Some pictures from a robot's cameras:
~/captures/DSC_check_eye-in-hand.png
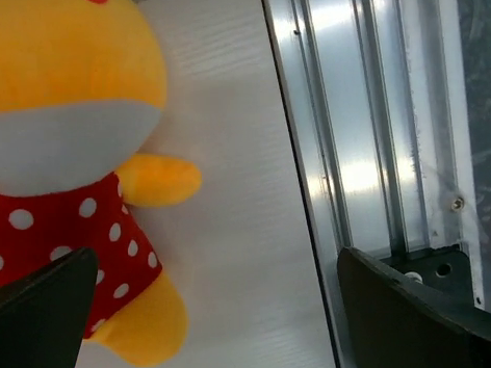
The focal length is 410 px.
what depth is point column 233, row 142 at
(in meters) About 0.217m.
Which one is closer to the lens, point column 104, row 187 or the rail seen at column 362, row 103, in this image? Looks like point column 104, row 187.
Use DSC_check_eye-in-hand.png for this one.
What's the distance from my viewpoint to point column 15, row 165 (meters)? 0.135m.
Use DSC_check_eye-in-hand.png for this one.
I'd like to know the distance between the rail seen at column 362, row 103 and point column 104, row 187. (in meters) They're about 0.135m apart.
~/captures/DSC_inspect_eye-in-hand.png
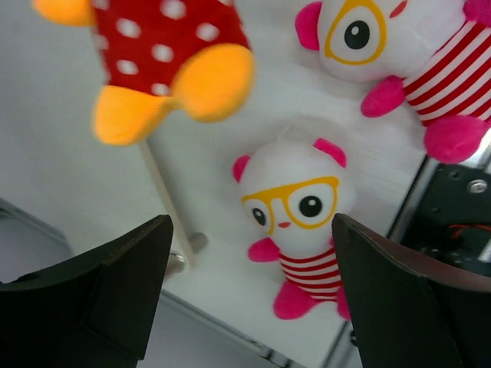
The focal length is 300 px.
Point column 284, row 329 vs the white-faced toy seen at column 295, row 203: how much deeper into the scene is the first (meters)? Roughly 0.141m farther from the camera.
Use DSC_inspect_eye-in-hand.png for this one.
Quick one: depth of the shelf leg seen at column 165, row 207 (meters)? The camera is 0.365m from the shelf leg seen at column 165, row 207.
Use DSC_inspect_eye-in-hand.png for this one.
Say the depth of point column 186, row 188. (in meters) I'd estimate 0.424m.
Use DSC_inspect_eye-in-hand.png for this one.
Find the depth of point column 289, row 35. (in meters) Point column 289, row 35 sits about 0.322m away.
